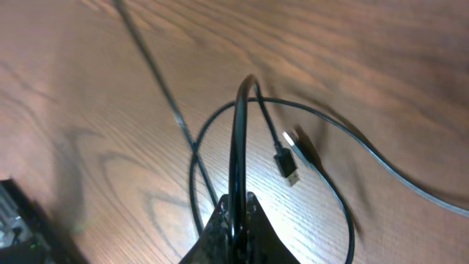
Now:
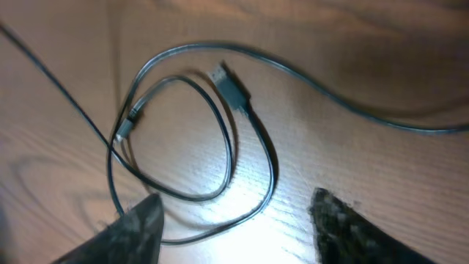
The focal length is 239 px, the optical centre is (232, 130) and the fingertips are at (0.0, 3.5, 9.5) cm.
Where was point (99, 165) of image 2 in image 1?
[175, 175]
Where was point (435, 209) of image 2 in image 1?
out of view
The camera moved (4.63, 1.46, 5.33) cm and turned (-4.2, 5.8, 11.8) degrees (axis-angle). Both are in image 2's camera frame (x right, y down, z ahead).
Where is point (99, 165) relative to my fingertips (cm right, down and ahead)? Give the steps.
In image 1: (175, 175)
Lens distortion: small
Without the rotation = (175, 175) rotated by (4.2, -5.8, -11.8) degrees = (159, 171)
Disparity in x = 159 - 99 = 60 px
Pixels from centre = 159 - 232 = -73 px
Depth = (focal length * move right - pixels from centre * move ahead) / disparity = (239 * 4.63 - (-73) * 5.33) / 60 = (1106.57 - (-389.09)) / 60 = 1495.66 / 60 = 24.9 cm
Right of the camera: about -14.0 cm
Down from the camera: about 3.7 cm
Offset = (right, down, depth) - fingertips = (-14.0, 3.7, 24.9) - (0.0, 3.5, 9.5) = (-14.0, 0.2, 15.4) cm
If I closed now, would that point be between the fingertips? no
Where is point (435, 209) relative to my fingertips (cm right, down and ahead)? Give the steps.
In image 1: out of view, so can't triangulate
Estimated depth: about 15.3 cm
Right of the camera: about 13.2 cm
Down from the camera: about 5.1 cm
Offset = (right, down, depth) - fingertips = (13.2, 5.1, 15.3) - (0.0, 3.5, 9.5) = (13.2, 1.6, 5.8) cm
If I closed now, would that point be between the fingertips? no
